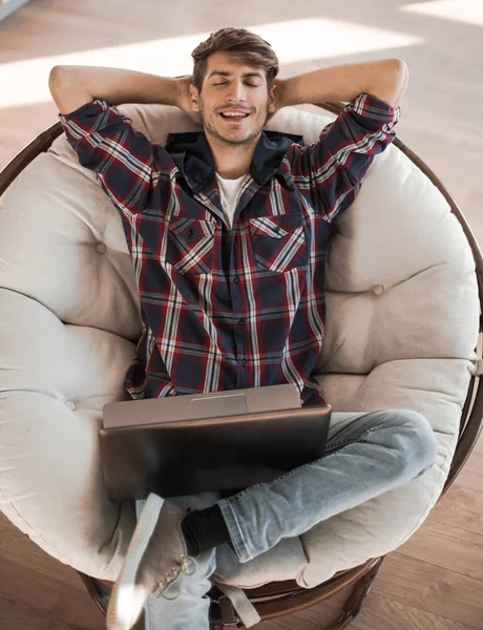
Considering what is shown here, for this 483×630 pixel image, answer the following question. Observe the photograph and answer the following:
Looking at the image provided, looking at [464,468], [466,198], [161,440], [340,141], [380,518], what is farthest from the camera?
[466,198]

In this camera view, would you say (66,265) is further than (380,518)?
Yes

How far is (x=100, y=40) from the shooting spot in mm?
2654

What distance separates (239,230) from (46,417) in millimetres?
566

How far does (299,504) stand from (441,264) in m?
0.61

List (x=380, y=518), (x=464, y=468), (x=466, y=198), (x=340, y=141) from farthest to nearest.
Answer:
1. (x=466, y=198)
2. (x=464, y=468)
3. (x=340, y=141)
4. (x=380, y=518)

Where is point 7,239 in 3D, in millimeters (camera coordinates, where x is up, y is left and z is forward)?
(156, 485, 1398)

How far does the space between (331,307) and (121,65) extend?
4.96 ft

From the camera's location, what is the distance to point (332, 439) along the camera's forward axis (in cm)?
132

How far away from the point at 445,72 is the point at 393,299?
4.87ft

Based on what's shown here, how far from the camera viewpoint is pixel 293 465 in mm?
1209

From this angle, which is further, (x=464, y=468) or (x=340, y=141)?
(x=464, y=468)

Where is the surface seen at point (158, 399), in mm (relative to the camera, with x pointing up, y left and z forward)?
(-124, 122, 987)

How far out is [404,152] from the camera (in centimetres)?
159

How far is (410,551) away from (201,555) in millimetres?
734

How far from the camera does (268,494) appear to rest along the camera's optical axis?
1175 millimetres

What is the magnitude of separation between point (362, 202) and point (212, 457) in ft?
2.30

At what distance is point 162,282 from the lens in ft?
4.80

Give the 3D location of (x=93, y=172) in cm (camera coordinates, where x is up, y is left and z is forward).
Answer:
(31, 32, 148)

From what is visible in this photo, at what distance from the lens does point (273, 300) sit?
1454mm

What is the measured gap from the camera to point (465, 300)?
4.57ft

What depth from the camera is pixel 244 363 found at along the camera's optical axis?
1.46 m
